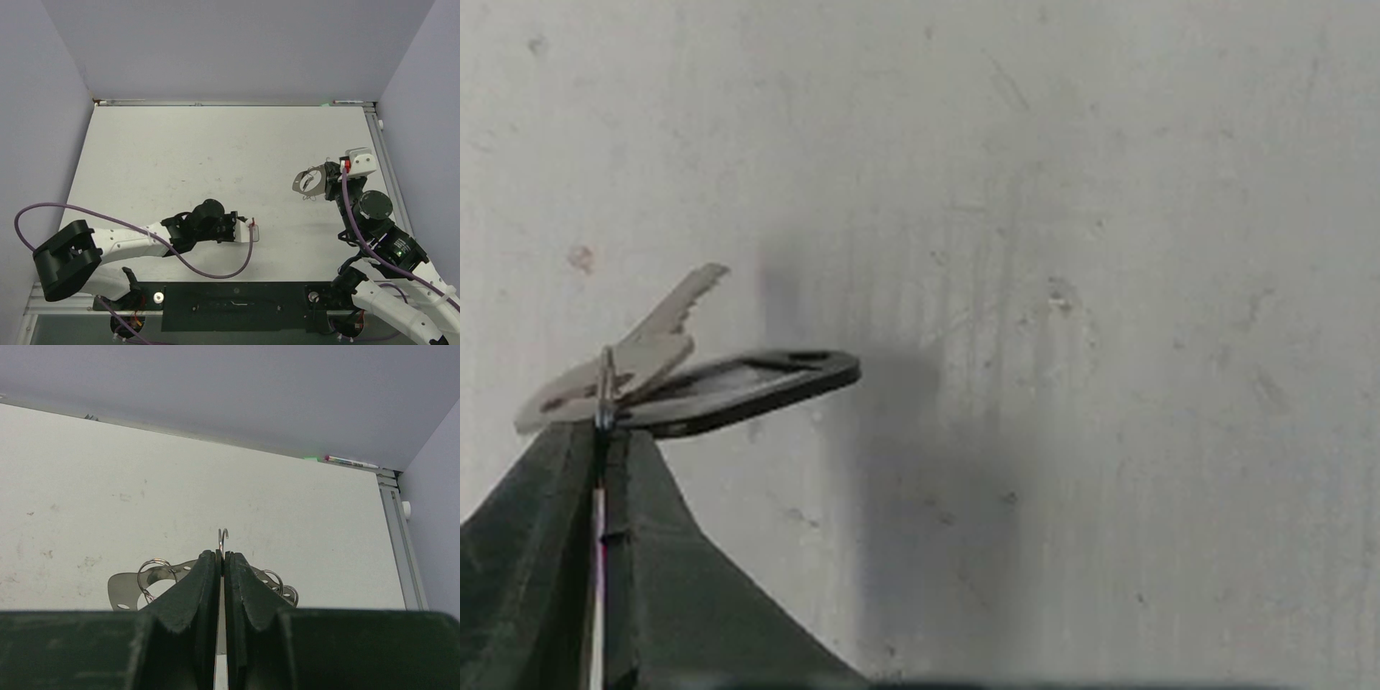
From the look of it, pixel 1308,13 is 200 mm from the camera.
The distance between the camera and pixel 688,7 comes out to 221 mm.
From the lens, pixel 1186,528 is about 201 mm away.
The estimated depth of pixel 1069,247 from the camera is 206 mm.
The camera depth at pixel 1018,528 is 207 mm.
The z-distance from the camera to pixel 1361,29 is 198 mm.
The distance between the camera and pixel 874,349 comes out to 212 mm.
